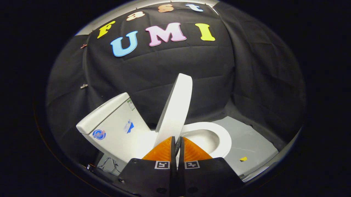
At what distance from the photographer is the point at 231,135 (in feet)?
2.15

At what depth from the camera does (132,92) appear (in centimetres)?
78.0

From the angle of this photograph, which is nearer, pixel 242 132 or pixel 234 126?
pixel 242 132

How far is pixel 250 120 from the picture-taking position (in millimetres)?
731

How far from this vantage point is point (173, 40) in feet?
2.06

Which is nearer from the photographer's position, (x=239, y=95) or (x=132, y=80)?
(x=132, y=80)

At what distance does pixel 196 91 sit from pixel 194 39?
0.59 meters

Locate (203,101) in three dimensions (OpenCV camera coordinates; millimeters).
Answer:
(273, -6, 918)

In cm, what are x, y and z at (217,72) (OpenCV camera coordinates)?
(40.1, -33.9, 79.4)

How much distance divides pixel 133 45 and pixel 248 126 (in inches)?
56.28

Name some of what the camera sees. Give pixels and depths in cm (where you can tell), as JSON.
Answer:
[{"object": "open seat ring", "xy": [219, 136]}, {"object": "small yellow marker", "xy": [243, 158]}, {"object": "pale floor panel", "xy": [255, 142]}, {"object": "toilet lid", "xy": [175, 109]}, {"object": "cistern", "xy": [112, 123]}, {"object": "black cloth wall", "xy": [164, 71], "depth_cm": 73.6}]

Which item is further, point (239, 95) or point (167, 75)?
point (239, 95)

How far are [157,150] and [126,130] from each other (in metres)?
0.30

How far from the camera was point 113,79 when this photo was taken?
687 mm

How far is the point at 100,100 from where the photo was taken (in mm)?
755

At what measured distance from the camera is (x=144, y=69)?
0.70 m

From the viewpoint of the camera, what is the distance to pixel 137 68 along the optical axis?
690mm

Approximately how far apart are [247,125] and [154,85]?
3.374 feet
